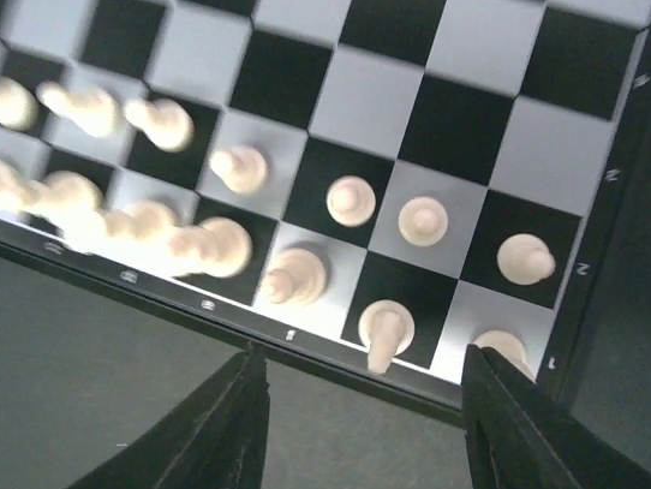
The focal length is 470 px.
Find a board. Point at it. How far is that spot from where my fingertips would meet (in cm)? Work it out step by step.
Where the fingertips would meet: pixel (365, 374), depth: about 9.6 cm
Board: pixel (369, 101), depth: about 15.9 cm
Ahead = object depth - fingertip depth = 15.9 - 9.6 = 6.3 cm
Right of the fingertips: about 0.3 cm
Down from the fingertips: about -7.0 cm
Total distance = sqrt(ahead^2 + right^2 + down^2) = sqrt(6.3^2 + 0.3^2 + (-7.0)^2) = 9.4 cm
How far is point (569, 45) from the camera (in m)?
0.152
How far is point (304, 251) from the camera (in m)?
0.159
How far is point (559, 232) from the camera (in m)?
0.151
